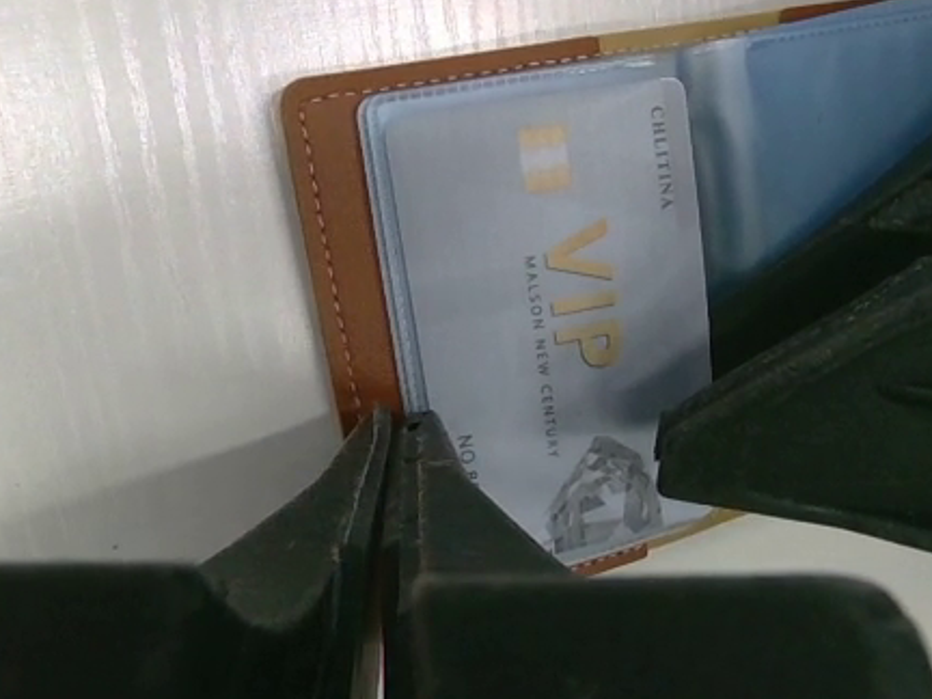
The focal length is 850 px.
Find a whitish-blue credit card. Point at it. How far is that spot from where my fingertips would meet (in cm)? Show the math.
Where the fingertips would meet: at (403, 432), depth ≈ 14.9 cm
Whitish-blue credit card: at (536, 197), depth ≈ 15.0 cm
Ahead = object depth - fingertip depth = 15.0 - 14.9 = 0.1 cm
Right of the fingertips ≈ 2.3 cm
Down from the fingertips ≈ -4.1 cm
Total distance = √(ahead² + right² + down²) = √(0.1² + 2.3² + (-4.1)²) = 4.7 cm
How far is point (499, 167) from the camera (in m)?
0.148
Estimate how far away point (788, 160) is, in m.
0.165
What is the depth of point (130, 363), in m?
0.138
